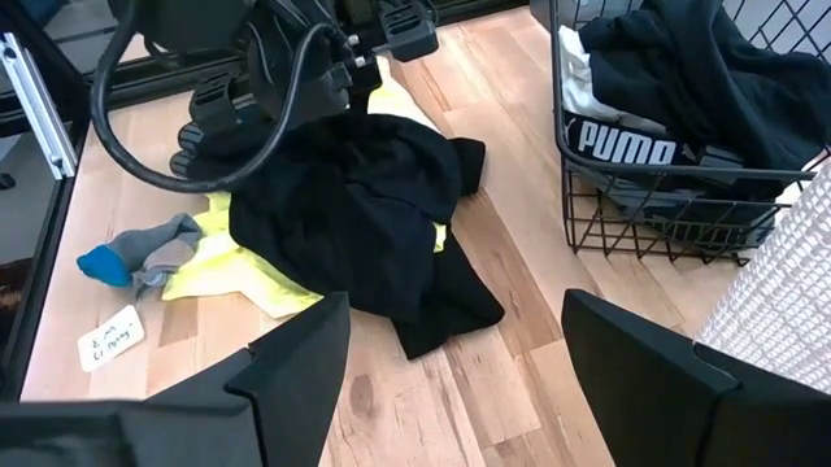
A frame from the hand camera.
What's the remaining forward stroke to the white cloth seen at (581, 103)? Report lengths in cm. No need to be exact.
It's 26 cm.
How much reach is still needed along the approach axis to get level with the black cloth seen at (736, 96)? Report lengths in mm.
190 mm.
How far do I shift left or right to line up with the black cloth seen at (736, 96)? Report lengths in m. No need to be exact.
About 0.19 m right, I think.
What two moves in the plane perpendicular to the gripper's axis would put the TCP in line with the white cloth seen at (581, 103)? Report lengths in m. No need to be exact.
You'd move 0.12 m right and 0.04 m up.
